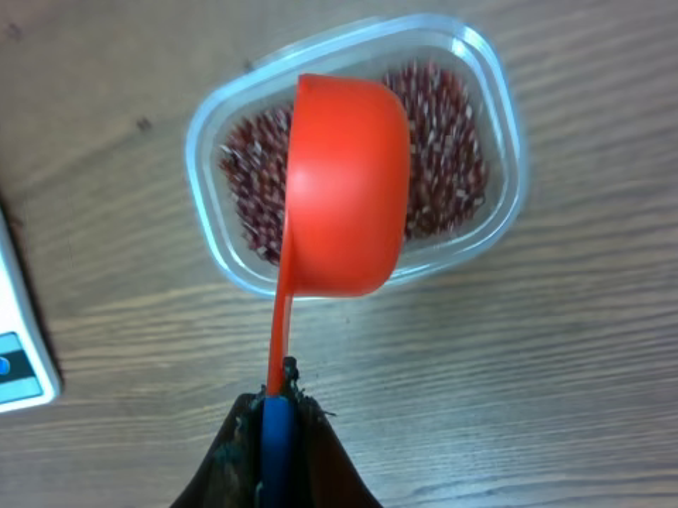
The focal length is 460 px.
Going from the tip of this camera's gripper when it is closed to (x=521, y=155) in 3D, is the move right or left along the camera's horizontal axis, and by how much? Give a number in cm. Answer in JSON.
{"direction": "right", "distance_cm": 9.0}

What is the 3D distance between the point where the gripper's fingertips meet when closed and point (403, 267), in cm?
13.9

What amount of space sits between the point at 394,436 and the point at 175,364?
0.16 metres

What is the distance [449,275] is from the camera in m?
0.29

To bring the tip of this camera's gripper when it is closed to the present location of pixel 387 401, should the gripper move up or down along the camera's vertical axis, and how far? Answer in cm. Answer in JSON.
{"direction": "down", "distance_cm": 6.3}

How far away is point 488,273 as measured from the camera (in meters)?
0.29

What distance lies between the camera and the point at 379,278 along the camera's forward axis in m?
0.12

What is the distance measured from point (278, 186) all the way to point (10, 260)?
0.23 meters

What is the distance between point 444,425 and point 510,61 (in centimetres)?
22.7

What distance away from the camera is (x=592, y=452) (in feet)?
0.97

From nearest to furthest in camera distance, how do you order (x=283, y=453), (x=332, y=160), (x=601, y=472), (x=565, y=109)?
(x=283, y=453)
(x=332, y=160)
(x=565, y=109)
(x=601, y=472)

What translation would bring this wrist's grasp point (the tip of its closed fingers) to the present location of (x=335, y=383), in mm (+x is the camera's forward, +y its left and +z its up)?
(218, -7, -53)

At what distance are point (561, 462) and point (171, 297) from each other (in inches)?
10.90

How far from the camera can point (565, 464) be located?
29.9cm

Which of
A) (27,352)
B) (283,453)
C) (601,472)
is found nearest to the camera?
(283,453)

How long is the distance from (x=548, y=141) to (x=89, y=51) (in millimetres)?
306

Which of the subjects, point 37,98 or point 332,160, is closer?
point 332,160

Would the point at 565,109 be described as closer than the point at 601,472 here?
Yes

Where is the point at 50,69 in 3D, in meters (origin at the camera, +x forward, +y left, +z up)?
(0.309, 0.209, 0.134)

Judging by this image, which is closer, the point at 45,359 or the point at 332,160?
the point at 332,160

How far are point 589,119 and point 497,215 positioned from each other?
10.5cm

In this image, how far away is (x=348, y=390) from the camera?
312 millimetres

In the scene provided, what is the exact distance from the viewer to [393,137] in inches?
4.37

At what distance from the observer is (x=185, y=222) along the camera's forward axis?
311 millimetres

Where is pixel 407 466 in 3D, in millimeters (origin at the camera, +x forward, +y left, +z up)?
(313, -45, -143)

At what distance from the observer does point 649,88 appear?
26.7 cm

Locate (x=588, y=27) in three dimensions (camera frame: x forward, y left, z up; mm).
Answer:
(266, -136, 125)
